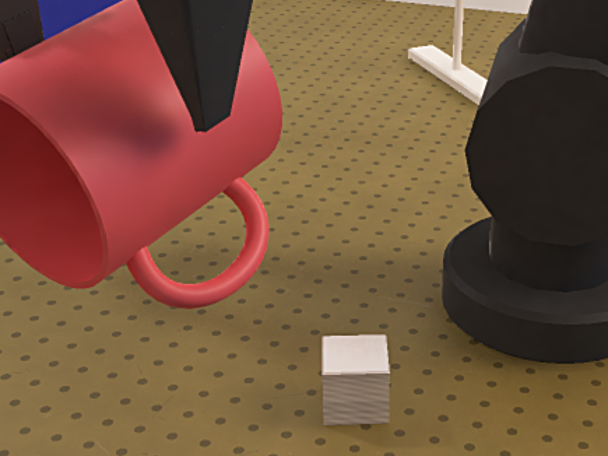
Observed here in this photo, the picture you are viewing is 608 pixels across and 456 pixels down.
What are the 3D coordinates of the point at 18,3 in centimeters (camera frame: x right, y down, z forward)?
(-11.7, -9.3, 44.1)

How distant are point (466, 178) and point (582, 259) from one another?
24.3 cm

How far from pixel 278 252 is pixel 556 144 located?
251 millimetres

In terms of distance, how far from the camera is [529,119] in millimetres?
555

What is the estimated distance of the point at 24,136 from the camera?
453 millimetres

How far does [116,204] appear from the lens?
38.5cm

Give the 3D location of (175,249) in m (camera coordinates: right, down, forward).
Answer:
(-0.091, 0.016, 0.751)

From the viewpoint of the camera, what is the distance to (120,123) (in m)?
0.386

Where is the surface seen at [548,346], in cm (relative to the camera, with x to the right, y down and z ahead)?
(14.5, 7.0, 60.4)

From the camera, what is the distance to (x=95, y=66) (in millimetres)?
394

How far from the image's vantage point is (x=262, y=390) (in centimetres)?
60.2

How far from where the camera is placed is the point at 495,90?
0.559m

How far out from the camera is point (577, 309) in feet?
1.973

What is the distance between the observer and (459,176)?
33.29 inches
